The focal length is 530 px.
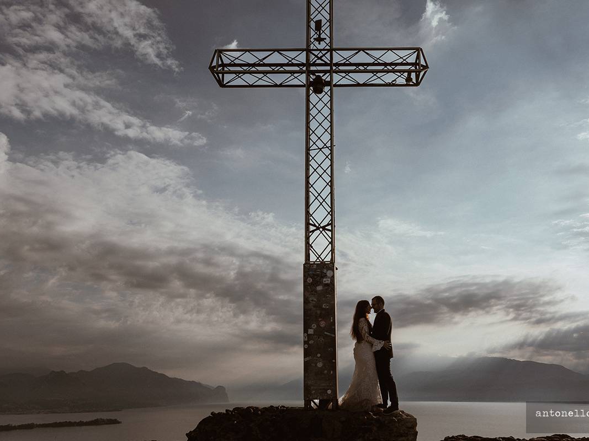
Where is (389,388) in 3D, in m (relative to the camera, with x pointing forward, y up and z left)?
(11.35, -3.67, -2.09)

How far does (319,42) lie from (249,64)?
2120 mm

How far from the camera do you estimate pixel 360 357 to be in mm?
11465

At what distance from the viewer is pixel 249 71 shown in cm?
1541

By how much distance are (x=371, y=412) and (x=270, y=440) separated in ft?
7.24

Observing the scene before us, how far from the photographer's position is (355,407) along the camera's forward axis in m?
11.5

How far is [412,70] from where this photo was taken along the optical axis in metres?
15.2

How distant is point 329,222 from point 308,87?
158 inches

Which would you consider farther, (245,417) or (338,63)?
(338,63)

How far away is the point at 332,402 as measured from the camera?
12.2 metres

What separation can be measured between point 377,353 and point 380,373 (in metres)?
0.43

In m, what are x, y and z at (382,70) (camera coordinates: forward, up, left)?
(15.28, 4.40, -2.60)

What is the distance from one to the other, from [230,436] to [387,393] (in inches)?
136

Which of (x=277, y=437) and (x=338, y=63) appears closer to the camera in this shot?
(x=277, y=437)

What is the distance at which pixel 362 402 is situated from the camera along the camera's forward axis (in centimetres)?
1143

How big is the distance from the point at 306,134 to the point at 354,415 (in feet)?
23.4

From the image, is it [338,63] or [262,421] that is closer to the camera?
[262,421]

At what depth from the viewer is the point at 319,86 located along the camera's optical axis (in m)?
14.5

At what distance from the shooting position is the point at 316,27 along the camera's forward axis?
49.5 feet

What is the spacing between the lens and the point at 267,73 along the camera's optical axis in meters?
15.3

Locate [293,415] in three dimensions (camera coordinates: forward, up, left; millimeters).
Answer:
(11428, -4238, 1)
